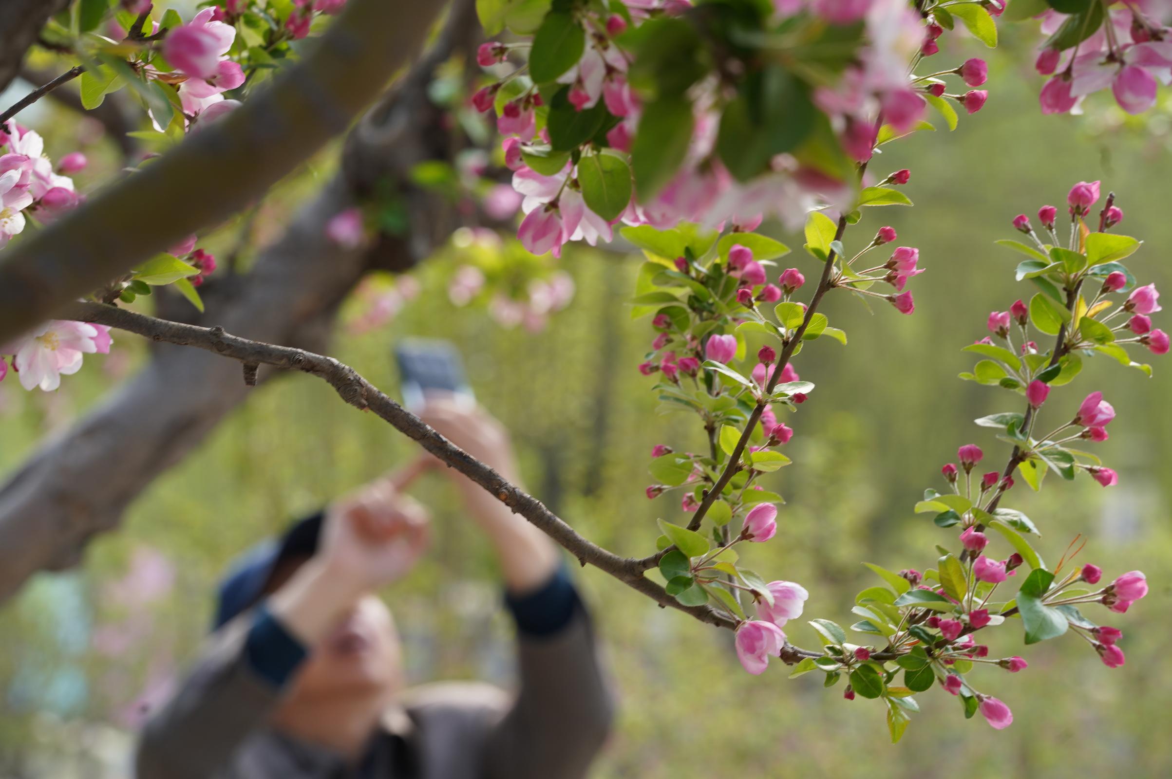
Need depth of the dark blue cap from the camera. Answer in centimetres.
179.4
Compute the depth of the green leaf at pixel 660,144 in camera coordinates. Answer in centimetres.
70.4
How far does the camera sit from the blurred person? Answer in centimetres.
168.8
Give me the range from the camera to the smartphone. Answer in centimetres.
168.1
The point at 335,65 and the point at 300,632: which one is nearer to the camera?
point at 335,65
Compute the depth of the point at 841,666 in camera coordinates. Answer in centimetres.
81.4
